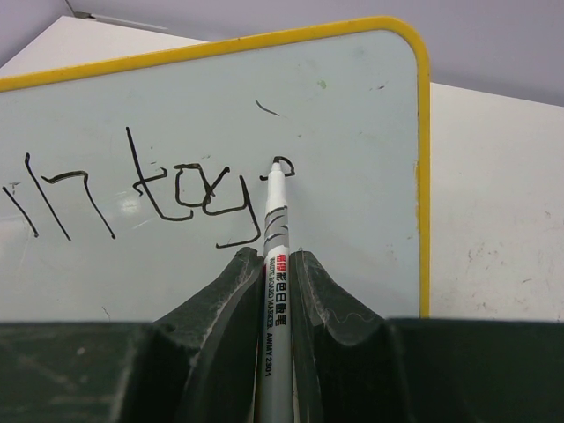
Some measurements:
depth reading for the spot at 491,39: 45.3 cm
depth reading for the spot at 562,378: 2.9 cm
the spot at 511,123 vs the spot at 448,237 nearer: The spot at 448,237
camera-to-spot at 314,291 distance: 9.5 cm
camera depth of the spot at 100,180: 19.0 cm
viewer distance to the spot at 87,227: 19.9 cm
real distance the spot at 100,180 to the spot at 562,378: 19.8 cm
